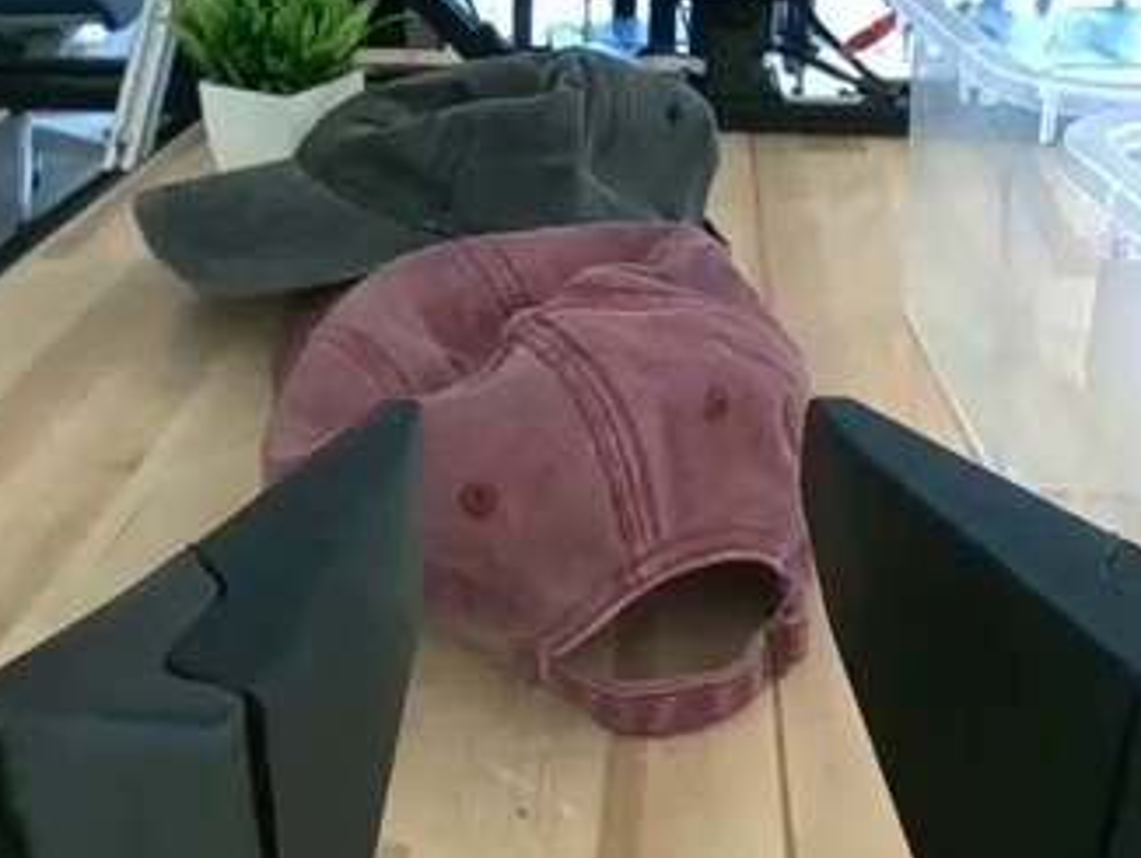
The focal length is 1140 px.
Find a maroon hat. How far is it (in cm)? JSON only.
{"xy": [586, 348], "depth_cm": 28.4}
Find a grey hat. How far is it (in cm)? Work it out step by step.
Location: (540, 138)
Endpoints: (136, 221), (711, 117)
Apparent size = √((711 − 136)² + (221 − 117)²) = 584 px
Real size ≈ 25.7 cm
Depth = focal length × real size / apparent size = 1140 × 25.7 / 584 = 50.2 cm
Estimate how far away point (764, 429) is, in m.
0.290
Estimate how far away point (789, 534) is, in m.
0.290
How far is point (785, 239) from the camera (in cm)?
58.4
